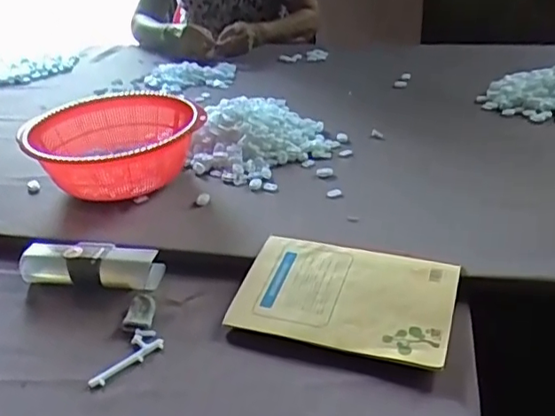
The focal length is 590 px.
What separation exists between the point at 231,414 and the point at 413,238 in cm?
81.5

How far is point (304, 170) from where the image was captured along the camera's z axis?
2.793 feet

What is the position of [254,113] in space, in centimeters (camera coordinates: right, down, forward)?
(-3.8, -15.3, 95.1)

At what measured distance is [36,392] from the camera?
20.80 inches

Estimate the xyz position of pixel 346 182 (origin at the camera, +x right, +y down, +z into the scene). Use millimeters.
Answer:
(115, -43, 983)

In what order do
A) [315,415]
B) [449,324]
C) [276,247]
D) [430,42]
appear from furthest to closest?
[430,42], [276,247], [449,324], [315,415]

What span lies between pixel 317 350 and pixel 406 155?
532mm

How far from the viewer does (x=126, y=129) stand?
94.8 centimetres

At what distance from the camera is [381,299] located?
0.583m

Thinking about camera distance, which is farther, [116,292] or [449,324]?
[116,292]

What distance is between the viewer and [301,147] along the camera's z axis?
0.899 metres

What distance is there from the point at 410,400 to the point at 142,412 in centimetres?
22.6

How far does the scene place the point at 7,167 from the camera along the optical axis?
0.913 metres

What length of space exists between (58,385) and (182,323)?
12.8cm

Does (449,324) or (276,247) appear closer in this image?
(449,324)

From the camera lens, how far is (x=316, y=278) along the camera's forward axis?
60.8cm

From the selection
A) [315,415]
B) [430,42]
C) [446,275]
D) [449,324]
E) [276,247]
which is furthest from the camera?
[430,42]

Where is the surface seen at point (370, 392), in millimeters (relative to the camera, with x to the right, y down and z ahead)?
(79, 157, 502)

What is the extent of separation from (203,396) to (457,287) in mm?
268

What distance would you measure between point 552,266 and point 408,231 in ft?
1.960

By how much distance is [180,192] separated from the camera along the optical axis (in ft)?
2.706

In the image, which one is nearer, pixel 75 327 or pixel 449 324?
pixel 449 324

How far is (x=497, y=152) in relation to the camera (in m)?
1.009
